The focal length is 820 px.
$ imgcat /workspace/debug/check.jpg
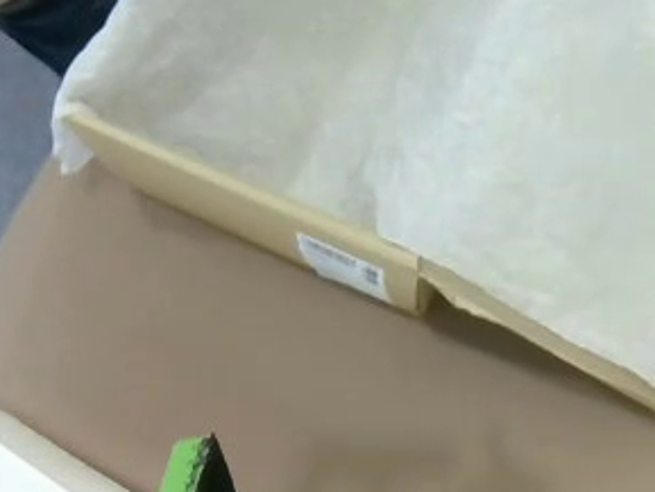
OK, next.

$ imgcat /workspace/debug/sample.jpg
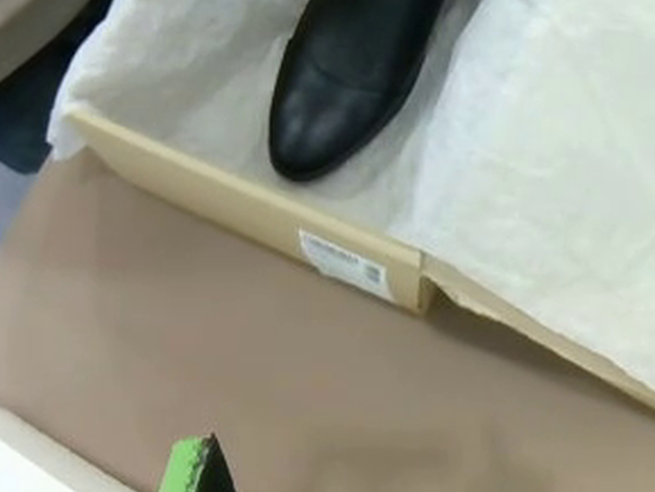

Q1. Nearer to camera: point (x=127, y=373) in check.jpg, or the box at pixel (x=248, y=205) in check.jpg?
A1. The box at pixel (x=248, y=205) in check.jpg is closer.

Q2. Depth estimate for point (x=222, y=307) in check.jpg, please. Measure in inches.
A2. Estimated at 20.1 inches.

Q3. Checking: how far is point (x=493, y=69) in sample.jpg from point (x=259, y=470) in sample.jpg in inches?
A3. Just about 10.5 inches.

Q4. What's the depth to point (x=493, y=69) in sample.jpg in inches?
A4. That's 16.0 inches.

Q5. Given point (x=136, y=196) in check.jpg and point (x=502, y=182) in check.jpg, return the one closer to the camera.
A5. Point (x=502, y=182) in check.jpg is nearer the lens.

